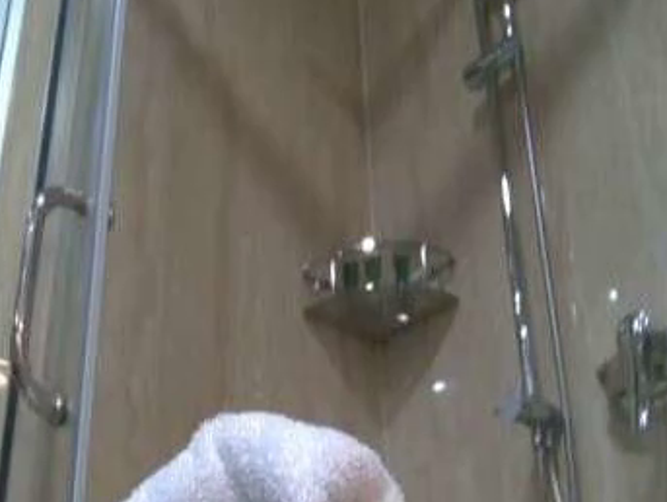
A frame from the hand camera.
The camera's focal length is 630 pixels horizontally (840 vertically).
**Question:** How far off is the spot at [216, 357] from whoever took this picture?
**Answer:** That's 1.06 m.

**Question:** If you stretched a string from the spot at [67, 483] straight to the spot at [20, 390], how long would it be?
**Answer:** They're about 0.07 m apart.

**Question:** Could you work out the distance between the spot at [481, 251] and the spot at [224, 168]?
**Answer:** Looks like 0.49 m.

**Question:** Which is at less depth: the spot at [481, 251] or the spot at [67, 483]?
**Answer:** Looks like the spot at [67, 483].

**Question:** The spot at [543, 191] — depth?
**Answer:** Its depth is about 1.12 m.

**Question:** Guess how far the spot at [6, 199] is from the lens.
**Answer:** Roughly 0.86 m from the viewpoint.

